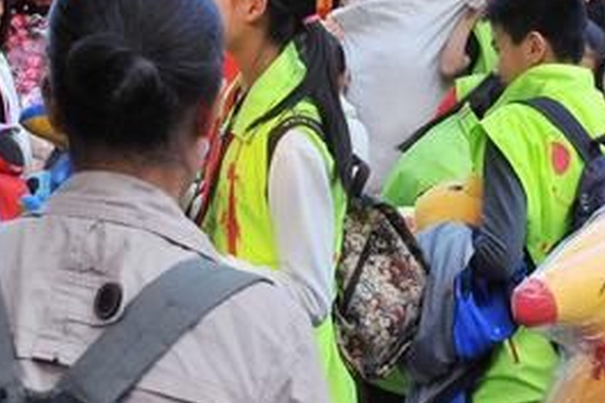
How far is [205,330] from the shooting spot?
1.39 metres

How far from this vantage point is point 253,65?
2.78 metres

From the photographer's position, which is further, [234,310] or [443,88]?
[443,88]

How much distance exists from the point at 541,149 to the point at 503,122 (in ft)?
0.39

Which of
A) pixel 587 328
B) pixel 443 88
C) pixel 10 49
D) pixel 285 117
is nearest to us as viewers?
pixel 587 328

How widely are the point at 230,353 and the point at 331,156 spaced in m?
1.30

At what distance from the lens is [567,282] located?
1816 millimetres

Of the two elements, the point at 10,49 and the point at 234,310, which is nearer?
the point at 234,310

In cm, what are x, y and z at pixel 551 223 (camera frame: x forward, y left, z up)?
(325, -61, -5)

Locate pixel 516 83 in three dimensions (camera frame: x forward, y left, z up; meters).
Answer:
(3.47, -0.56, 0.31)

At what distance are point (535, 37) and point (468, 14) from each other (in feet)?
3.51

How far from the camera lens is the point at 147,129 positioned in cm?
148

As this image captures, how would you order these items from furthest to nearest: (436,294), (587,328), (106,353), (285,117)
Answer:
(436,294)
(285,117)
(587,328)
(106,353)

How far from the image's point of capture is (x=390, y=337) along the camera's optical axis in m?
2.98

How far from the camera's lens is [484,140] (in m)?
3.31

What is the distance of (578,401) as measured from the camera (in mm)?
1906

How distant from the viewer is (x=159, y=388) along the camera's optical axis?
4.52 feet

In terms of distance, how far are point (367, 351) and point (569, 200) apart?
0.67 meters

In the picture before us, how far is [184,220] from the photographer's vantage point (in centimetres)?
150

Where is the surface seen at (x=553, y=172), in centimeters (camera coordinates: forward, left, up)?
(325, -62, 7)

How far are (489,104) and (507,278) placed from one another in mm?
957

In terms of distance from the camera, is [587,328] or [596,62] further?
[596,62]

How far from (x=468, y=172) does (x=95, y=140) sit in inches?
100
